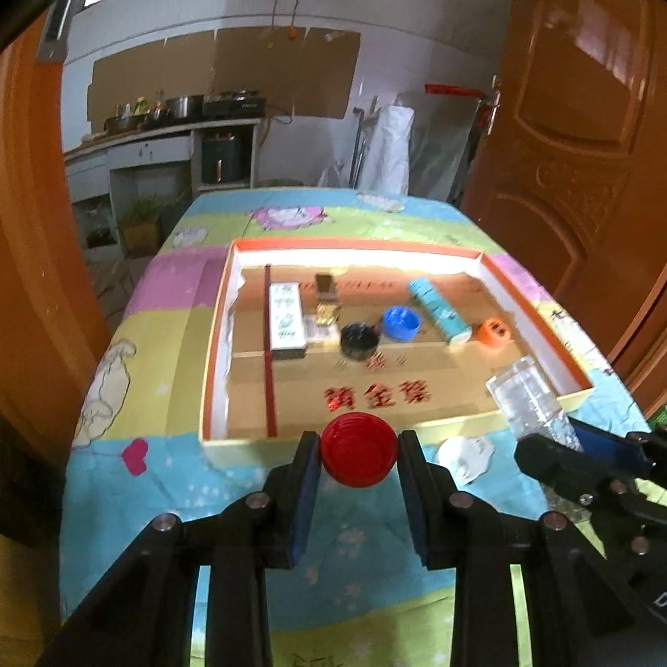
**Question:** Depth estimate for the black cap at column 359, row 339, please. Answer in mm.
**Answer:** Roughly 237 mm.

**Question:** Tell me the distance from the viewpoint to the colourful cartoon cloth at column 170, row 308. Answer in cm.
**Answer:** 24.9 cm from the camera.

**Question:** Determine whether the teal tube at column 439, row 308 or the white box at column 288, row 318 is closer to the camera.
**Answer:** The white box is the nearer one.

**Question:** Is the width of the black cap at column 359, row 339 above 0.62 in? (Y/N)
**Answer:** Y.

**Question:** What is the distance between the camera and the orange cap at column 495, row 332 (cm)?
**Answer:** Estimated at 27.4 cm.

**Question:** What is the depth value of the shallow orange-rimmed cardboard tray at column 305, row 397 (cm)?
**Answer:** It's about 21.0 cm away.

